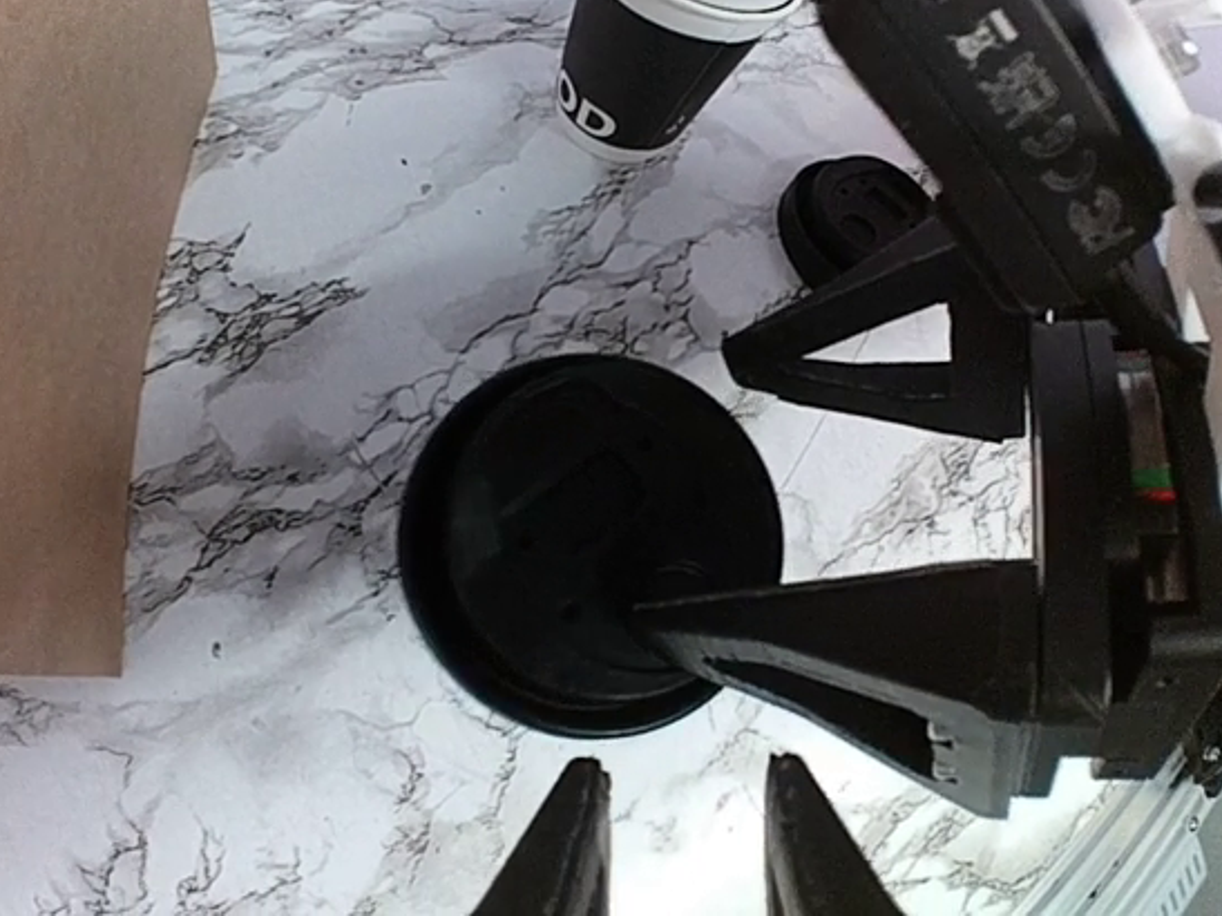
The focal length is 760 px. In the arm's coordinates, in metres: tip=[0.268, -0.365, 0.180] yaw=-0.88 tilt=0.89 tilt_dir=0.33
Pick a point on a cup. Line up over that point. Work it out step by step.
Cup: at (648, 54)
Spot straight below the gripper: (492, 723)
Gap right in the picture ≈ 0.029 m
Gap up in the picture ≈ 0.237 m
Picture right, in the arm's axes = (cos(yaw), sin(yaw)) = (cos(-0.88), sin(-0.88)) = (0.637, -0.771)
Picture up, in the arm's axes = (-sin(yaw), cos(yaw)) = (0.771, 0.637)
Move = gap right * picture right + gap up * picture up = 0.029 * (0.637, -0.771) + 0.237 * (0.771, 0.637) = (0.201, 0.129) m
Goal = tip + move = (0.268, -0.365) + (0.201, 0.129) = (0.469, -0.236) m
Length of the move = sqrt(0.201^2 + 0.129^2) = 0.239 m
Already lined up (within 0.02 m)? 0.239 >= 0.02, so no
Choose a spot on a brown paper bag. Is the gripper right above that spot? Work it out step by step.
Brown paper bag: at (81, 61)
Spot straight below the gripper: (492, 723)
Gap right in the picture ≈ -0.156 m
Gap up in the picture ≈ 0.163 m
Picture right, in the arm's axes = (cos(yaw), sin(yaw)) = (cos(-0.88), sin(-0.88)) = (0.637, -0.771)
Picture up, in the arm's axes = (-sin(yaw), cos(yaw)) = (0.771, 0.637)
Move = gap right * picture right + gap up * picture up = -0.156 * (0.637, -0.771) + 0.163 * (0.771, 0.637) = (0.026, 0.224) m
Goal = tip + move = (0.268, -0.365) + (0.026, 0.224) = (0.294, -0.141) m
Length of the move = sqrt(0.026^2 + 0.224^2) = 0.226 m
Lined up (within 0.02 m)? 0.226 >= 0.02, so no
